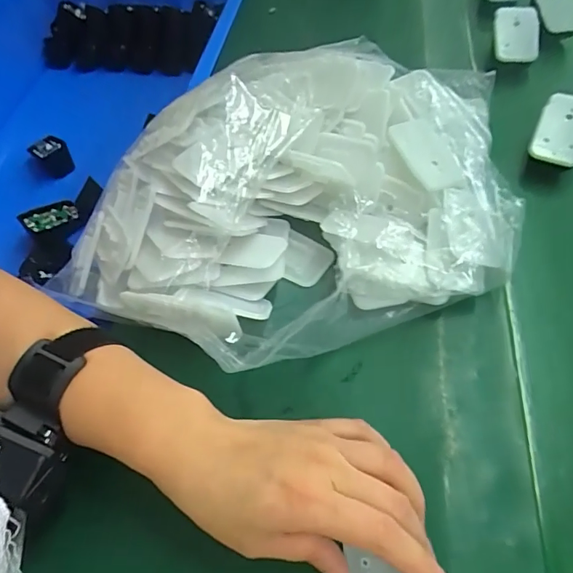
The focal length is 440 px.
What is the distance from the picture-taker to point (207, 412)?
0.254 m

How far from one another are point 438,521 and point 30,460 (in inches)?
9.19

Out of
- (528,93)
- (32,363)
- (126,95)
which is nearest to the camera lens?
(32,363)

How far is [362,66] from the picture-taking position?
349 millimetres

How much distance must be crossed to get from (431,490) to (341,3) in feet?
1.849

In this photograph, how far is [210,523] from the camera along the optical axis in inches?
8.81

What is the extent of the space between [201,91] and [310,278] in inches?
7.23

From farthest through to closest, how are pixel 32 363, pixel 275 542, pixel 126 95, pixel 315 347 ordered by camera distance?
pixel 126 95
pixel 315 347
pixel 32 363
pixel 275 542

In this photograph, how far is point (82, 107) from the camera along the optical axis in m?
0.755

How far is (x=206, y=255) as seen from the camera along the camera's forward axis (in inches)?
12.68

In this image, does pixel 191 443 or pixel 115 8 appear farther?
pixel 115 8

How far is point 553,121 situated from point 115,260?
0.372m

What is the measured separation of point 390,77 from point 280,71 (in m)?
0.095

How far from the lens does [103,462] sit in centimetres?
25.7

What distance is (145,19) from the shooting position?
2.133 feet

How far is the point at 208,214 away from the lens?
31.9 centimetres

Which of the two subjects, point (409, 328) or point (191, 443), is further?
point (409, 328)

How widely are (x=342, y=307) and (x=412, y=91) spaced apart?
0.637 feet

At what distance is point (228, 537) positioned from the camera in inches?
8.77

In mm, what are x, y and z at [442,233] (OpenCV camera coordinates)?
(107, -36, 304)

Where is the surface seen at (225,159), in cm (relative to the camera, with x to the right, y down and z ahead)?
(-4.6, -9.5, 33.2)

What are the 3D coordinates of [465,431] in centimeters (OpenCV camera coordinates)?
(11.1, 9.0, 27.6)

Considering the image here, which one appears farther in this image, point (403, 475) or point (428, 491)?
point (428, 491)
